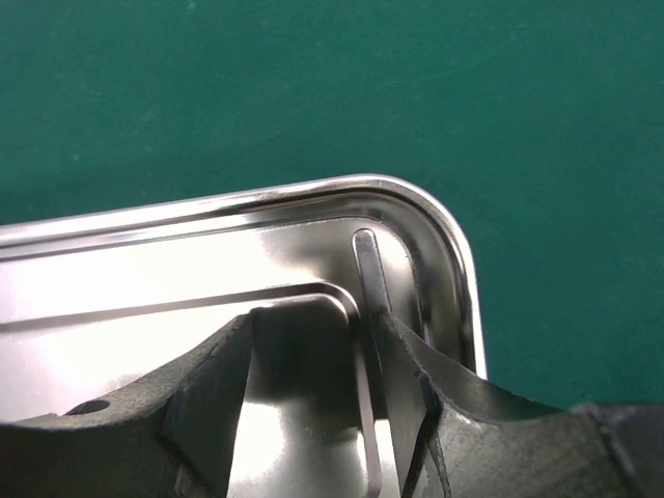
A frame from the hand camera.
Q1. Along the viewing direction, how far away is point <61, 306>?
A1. About 14.8 centimeters

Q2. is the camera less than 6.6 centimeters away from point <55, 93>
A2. No

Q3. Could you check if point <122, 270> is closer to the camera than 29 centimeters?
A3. Yes

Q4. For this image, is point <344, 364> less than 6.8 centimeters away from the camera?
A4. No

